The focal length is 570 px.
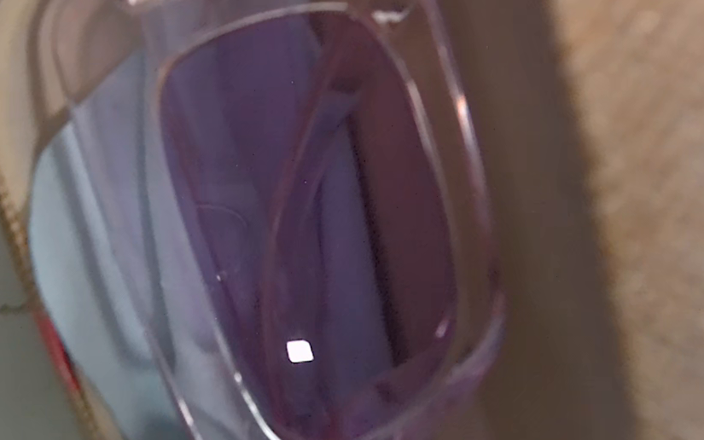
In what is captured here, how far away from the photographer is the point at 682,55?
0.058 m

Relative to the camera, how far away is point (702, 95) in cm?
5.9

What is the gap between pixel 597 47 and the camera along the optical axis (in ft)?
0.182

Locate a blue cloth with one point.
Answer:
[93,234]

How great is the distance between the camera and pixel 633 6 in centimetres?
5.6
